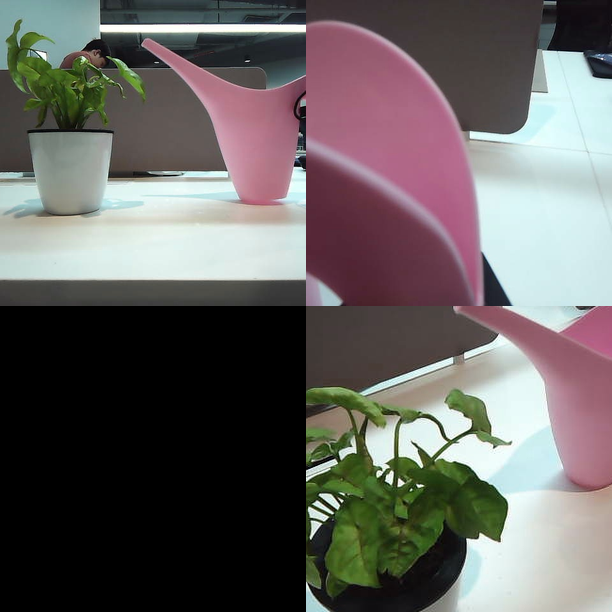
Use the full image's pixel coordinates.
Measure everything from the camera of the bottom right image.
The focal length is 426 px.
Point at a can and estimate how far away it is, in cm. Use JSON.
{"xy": [603, 398], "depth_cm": 42.6}
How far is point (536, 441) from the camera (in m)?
0.659
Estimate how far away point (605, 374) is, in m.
0.404
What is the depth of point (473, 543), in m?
0.515
